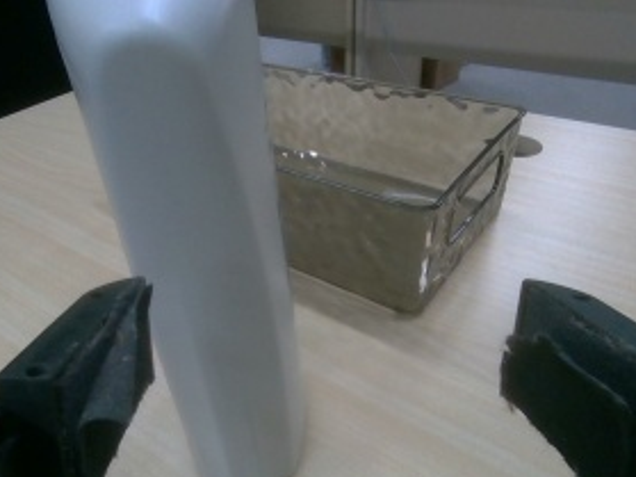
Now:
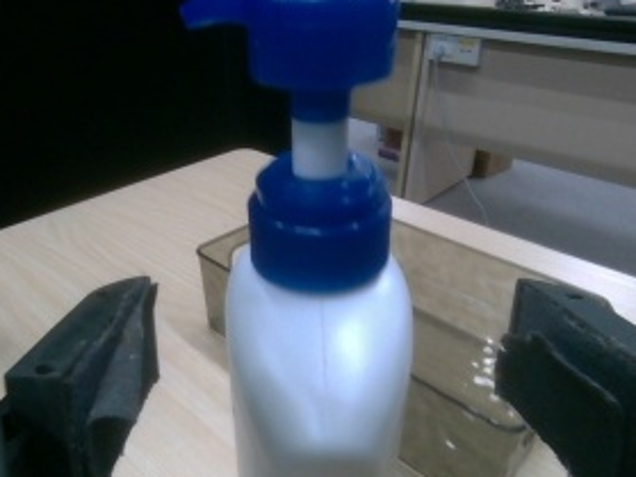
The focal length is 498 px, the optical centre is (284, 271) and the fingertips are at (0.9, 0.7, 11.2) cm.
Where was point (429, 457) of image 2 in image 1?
[358, 274]
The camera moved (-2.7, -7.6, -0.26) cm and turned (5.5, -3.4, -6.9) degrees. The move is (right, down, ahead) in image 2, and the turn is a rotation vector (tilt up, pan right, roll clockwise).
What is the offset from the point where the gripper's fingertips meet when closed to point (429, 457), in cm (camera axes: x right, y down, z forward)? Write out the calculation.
Same point in image 1: (358, 274)
Lens distortion: small
Corrected for the turn = (358, 274) rotated by (-5.5, 3.4, 6.9) degrees = (385, 333)
Shift in y = 333 - 457 = -124 px
Pixels from centre = 333 - 271 = 62 px
Depth = (focal length × move down - pixels from centre × move ahead) / shift = (498 × (-7.6) - 62 × (-0.26)) / (-124) = (-3784.8 - (-16.12)) / (-124) = -3768.68 / (-124) = 30.4 cm
Right of the camera = (x - centre x) × depth / focal length = (429 - 284) × 30.4 / 498 = 8.9 cm
Down from the camera = (y - centre y) × depth / focal length = (457 - 271) × 30.4 / 498 = 11.4 cm
From the fingertips = (right, down, depth) - fingertips = (8.9, 11.4, 30.4) - (0.9, 0.7, 11.2) = (8.0, 10.7, 19.2) cm
Between the fingers? no
